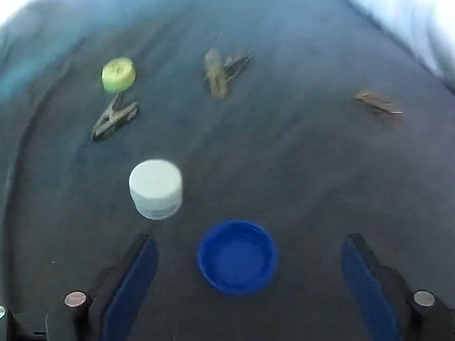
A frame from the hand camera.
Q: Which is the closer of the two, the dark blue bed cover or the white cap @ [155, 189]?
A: the white cap
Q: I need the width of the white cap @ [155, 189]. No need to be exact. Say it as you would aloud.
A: thirty millimetres
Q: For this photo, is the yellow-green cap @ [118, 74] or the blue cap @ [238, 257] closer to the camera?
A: the blue cap
